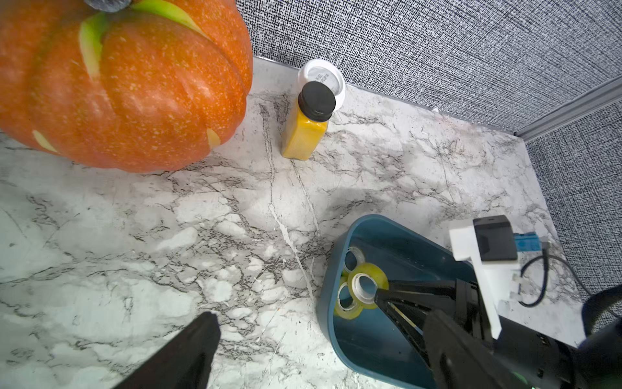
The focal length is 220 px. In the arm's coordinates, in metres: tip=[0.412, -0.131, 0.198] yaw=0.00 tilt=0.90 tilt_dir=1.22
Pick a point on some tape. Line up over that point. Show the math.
Tape: at (363, 293)
Going straight down, the gripper lands at: (254, 298)
Error right in the picture ~ 0.128 m
Error up in the picture ~ 0.004 m
Picture right, in the arm's axes = (cos(yaw), sin(yaw)) = (cos(0.00), sin(0.00)) = (1.000, 0.000)
Picture up, in the arm's axes = (-sin(yaw), cos(yaw)) = (0.000, 1.000)
Move = error right * picture right + error up * picture up = 0.128 * (1.000, 0.000) + 0.004 * (0.000, 1.000) = (0.128, 0.004) m
New position = tip + move = (0.412, -0.131) + (0.128, 0.004) = (0.540, -0.127) m
Distance to move = sqrt(0.128**2 + 0.004**2) = 0.128 m
Lined up to begin with (within 0.02 m)? 0.128 >= 0.02, so no
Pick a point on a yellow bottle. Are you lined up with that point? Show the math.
Yellow bottle: at (314, 104)
Going straight down, the gripper lands at: (254, 298)
Error right in the picture ~ 0.030 m
Error up in the picture ~ 0.186 m
Picture right, in the arm's axes = (cos(yaw), sin(yaw)) = (cos(0.00), sin(0.00)) = (1.000, 0.000)
Picture up, in the arm's axes = (-sin(yaw), cos(yaw)) = (0.000, 1.000)
Move = error right * picture right + error up * picture up = 0.030 * (1.000, 0.000) + 0.186 * (0.000, 1.000) = (0.030, 0.186) m
New position = tip + move = (0.412, -0.131) + (0.030, 0.186) = (0.442, 0.055) m
Distance to move = sqrt(0.030**2 + 0.186**2) = 0.188 m
Lined up (within 0.02 m)? 0.188 >= 0.02, so no
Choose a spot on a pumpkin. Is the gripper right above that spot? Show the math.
Pumpkin: at (126, 88)
Going straight down, the gripper lands at: (254, 298)
Error right in the picture ~ -0.119 m
Error up in the picture ~ 0.137 m
Picture right, in the arm's axes = (cos(yaw), sin(yaw)) = (cos(0.00), sin(0.00)) = (1.000, 0.000)
Picture up, in the arm's axes = (-sin(yaw), cos(yaw)) = (0.000, 1.000)
Move = error right * picture right + error up * picture up = -0.119 * (1.000, 0.000) + 0.137 * (0.000, 1.000) = (-0.119, 0.137) m
New position = tip + move = (0.412, -0.131) + (-0.119, 0.137) = (0.293, 0.006) m
Distance to move = sqrt((-0.119)**2 + 0.137**2) = 0.181 m
Lined up (within 0.02 m)? 0.181 >= 0.02, so no
